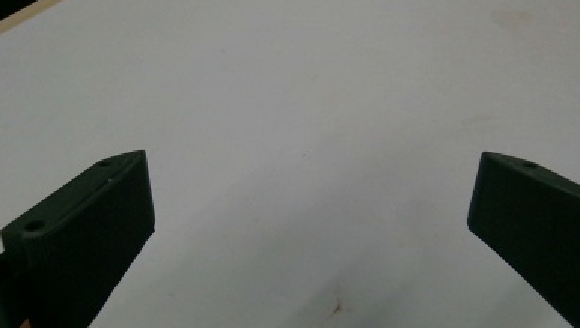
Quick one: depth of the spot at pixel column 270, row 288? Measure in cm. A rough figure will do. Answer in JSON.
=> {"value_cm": 14}
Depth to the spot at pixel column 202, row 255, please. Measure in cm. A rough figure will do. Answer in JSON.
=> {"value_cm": 16}
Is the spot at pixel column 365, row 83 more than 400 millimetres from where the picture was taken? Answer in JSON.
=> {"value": false}
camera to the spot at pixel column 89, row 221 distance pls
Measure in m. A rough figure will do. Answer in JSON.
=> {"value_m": 0.07}
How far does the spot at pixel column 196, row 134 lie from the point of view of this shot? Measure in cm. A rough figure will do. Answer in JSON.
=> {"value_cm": 20}
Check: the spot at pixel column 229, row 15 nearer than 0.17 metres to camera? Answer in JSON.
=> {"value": false}
